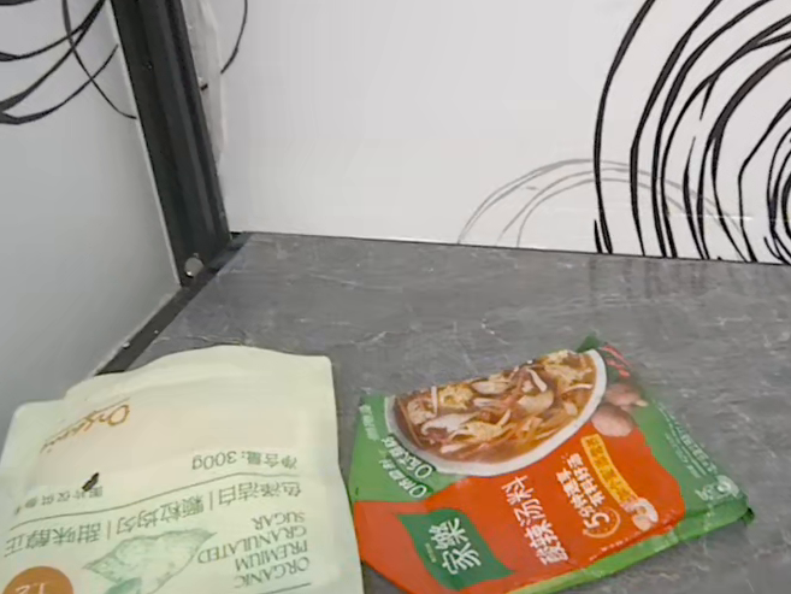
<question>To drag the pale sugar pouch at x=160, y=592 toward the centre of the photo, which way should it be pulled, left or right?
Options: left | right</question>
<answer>right</answer>
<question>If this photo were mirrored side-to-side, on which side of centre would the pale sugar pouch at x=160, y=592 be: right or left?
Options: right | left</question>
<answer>right</answer>
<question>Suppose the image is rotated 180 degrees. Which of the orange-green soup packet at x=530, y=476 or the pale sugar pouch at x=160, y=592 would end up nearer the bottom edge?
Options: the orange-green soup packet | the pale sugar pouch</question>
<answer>the orange-green soup packet</answer>
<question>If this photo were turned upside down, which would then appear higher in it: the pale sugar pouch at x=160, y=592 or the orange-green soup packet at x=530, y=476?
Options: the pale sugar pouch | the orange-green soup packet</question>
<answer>the pale sugar pouch</answer>
